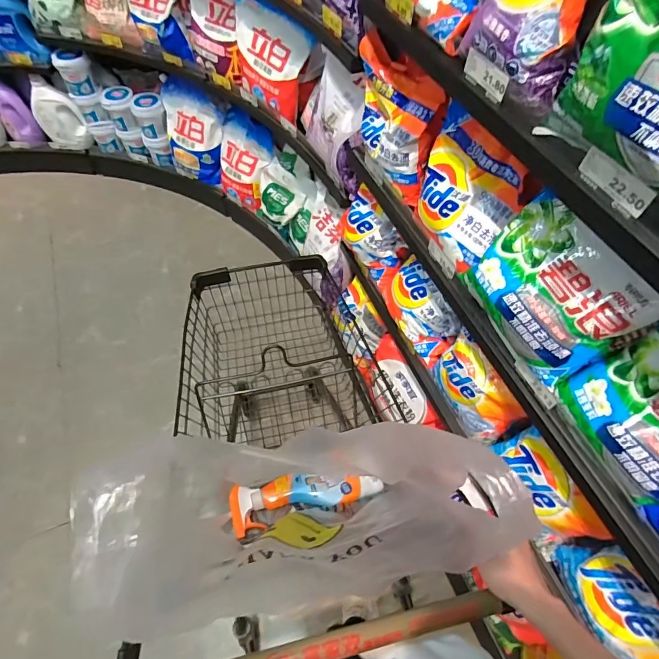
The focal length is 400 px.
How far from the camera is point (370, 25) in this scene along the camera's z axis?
80.6 centimetres

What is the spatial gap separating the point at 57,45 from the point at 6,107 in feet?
1.554

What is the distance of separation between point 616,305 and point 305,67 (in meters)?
1.186

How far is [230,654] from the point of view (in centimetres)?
104.9

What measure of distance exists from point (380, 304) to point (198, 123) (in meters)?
1.289

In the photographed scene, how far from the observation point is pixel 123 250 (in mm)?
1916

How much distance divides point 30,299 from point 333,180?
57.23 inches

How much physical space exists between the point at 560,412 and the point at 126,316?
166.0 cm

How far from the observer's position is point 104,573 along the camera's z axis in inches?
11.44

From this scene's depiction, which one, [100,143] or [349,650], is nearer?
[349,650]

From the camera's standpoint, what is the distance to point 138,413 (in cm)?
157.0

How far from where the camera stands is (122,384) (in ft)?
5.364

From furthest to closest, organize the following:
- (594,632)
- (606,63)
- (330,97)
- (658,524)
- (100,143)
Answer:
(100,143) → (330,97) → (594,632) → (658,524) → (606,63)

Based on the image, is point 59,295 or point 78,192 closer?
point 59,295

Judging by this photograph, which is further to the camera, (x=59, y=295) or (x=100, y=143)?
(x=100, y=143)

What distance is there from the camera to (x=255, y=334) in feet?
3.809

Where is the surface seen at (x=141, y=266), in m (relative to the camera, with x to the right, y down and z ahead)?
(-0.861, -0.289, 1.850)

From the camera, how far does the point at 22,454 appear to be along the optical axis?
145.2 cm

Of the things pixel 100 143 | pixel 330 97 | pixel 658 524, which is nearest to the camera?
pixel 658 524

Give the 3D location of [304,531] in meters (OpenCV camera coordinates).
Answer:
(-0.036, 0.292, 0.584)

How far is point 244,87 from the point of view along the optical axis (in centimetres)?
141.1

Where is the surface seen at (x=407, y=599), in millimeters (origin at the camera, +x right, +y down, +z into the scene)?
(223, 775, 1160)

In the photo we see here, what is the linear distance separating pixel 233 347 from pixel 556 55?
94.2 centimetres
